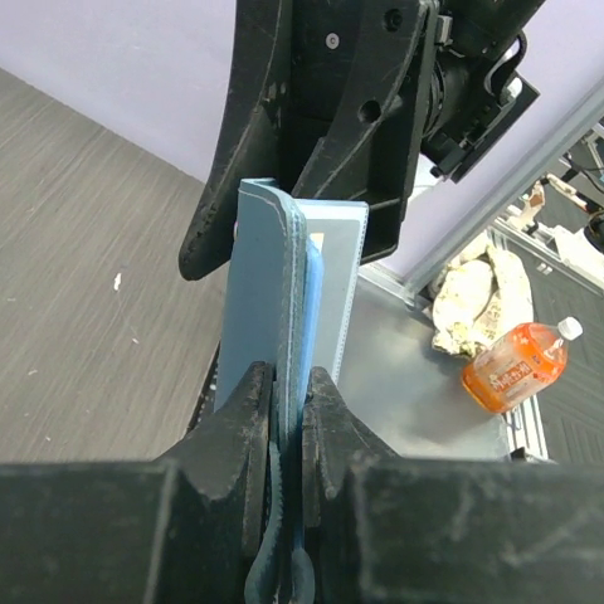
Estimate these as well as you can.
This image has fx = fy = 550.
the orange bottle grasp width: 9.9 cm
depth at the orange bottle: 83.8 cm
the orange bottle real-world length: 20.2 cm
